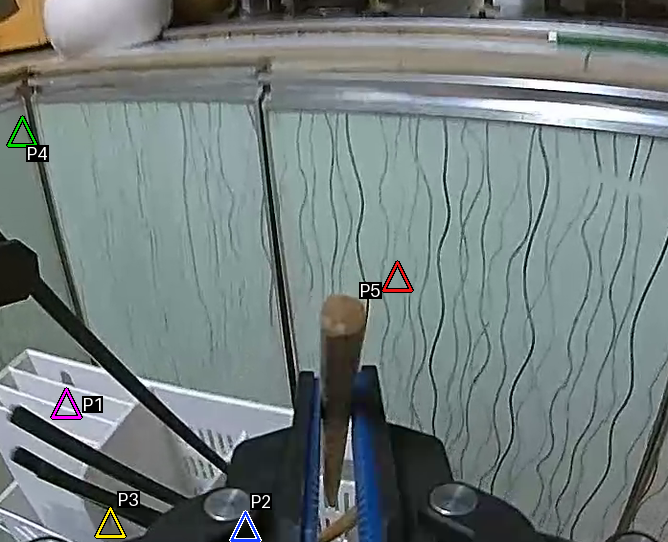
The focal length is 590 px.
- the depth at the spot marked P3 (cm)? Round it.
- about 27cm
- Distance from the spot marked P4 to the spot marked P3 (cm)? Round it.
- about 74cm
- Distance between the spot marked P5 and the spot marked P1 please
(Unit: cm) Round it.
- about 38cm
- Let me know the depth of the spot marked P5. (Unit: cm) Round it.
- about 61cm
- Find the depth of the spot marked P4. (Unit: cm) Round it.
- about 81cm
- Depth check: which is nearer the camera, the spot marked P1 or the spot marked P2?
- the spot marked P2
